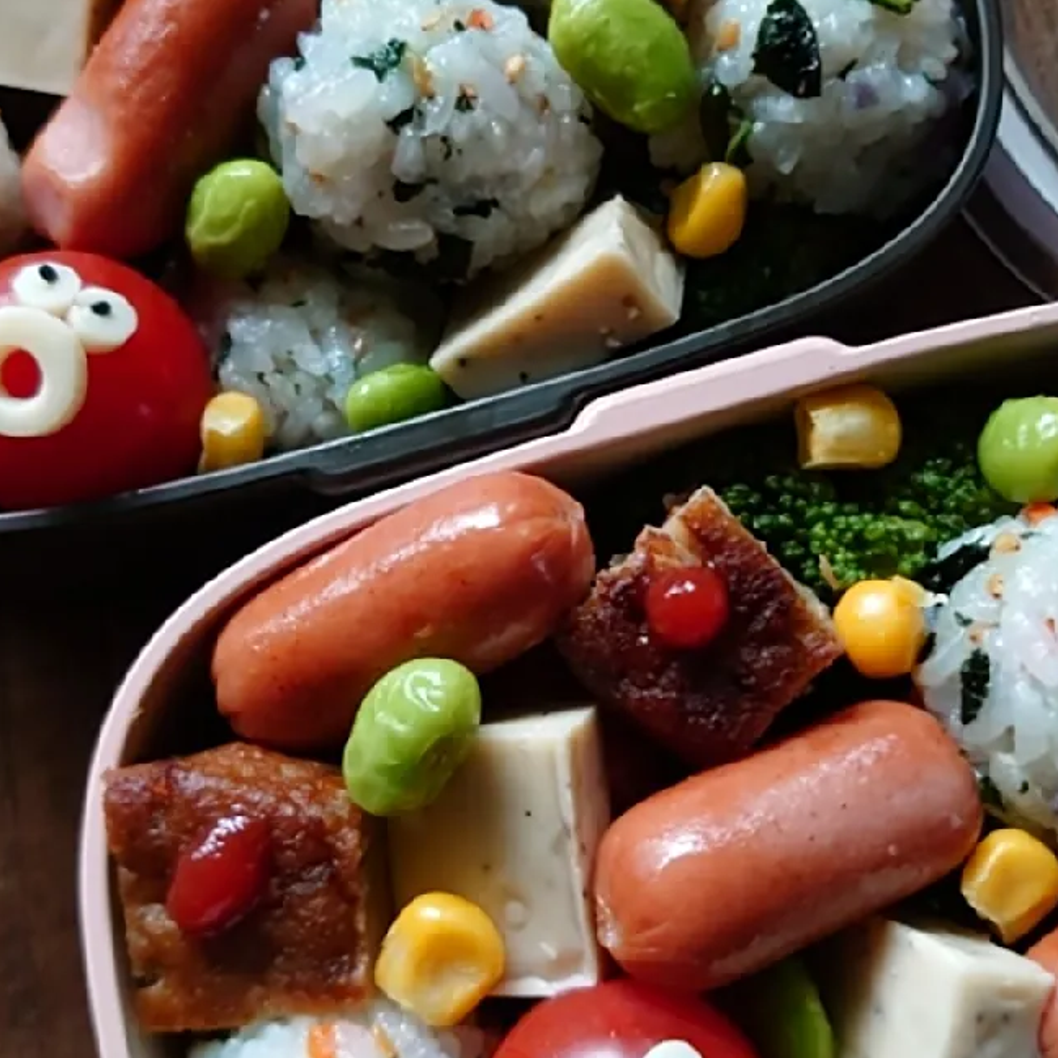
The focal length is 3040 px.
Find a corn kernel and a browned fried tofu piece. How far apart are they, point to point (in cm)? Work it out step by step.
Corn kernel: pixel (439, 957), depth ≈ 27.3 cm
Browned fried tofu piece: pixel (293, 903), depth ≈ 27.6 cm
Gap across the image ≈ 1.4 cm
Depth gap = 27.6 - 27.3 = 0.3 cm
Total distance = √(gap across the image² + depth gap²) = √(1.4² + 0.3²) = 1.4 cm
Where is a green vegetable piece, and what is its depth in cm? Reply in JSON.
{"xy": [412, 736], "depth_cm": 26.8}
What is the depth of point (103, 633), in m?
0.32
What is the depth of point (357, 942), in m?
0.28
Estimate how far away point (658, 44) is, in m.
0.30
